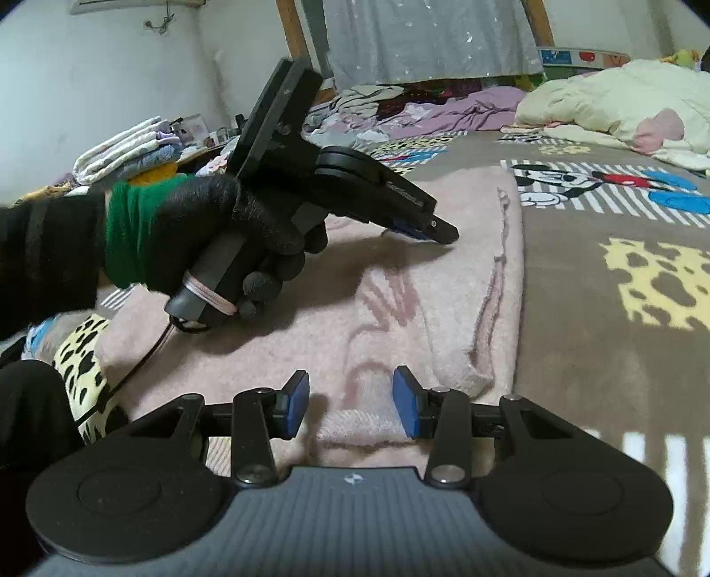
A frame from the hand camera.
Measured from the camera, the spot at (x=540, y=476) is 1.9 inches away.
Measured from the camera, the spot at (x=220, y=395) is 7.0 inches away.
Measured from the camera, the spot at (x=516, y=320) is 6.3 inches away.
